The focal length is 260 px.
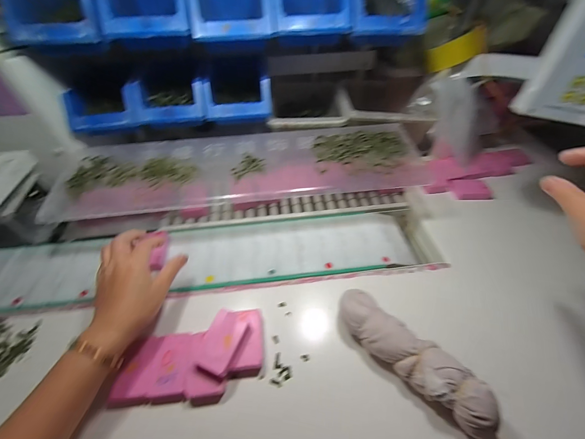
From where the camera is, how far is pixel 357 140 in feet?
1.525

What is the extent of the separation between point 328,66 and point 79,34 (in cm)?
47.9

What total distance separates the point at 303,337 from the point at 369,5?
57.4 centimetres

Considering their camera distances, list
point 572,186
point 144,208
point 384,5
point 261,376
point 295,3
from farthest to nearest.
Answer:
point 295,3 → point 384,5 → point 144,208 → point 261,376 → point 572,186

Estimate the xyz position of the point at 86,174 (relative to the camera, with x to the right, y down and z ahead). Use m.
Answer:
(-0.341, -0.074, 0.429)

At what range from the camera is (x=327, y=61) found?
2.027 ft

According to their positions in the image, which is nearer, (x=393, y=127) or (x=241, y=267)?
(x=241, y=267)

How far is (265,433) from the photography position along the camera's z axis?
0.352 m

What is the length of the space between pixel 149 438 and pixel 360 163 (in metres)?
0.477

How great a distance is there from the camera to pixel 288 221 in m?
0.496

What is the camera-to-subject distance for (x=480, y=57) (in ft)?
1.637

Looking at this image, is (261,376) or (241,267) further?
(241,267)

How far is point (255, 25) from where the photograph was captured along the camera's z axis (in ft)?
1.350

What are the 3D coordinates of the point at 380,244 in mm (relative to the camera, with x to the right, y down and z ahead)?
(152, 43, 450)

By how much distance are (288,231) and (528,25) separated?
63.3 cm

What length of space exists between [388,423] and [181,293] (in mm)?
343

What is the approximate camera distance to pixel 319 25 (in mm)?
417

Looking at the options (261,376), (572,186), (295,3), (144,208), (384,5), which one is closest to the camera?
(572,186)

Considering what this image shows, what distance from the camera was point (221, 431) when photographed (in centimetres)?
34.0

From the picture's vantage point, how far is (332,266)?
1.394 feet

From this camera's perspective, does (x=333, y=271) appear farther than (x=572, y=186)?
Yes

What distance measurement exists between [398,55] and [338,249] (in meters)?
0.485

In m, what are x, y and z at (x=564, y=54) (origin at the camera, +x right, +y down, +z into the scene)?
(0.344, -0.208, 0.328)
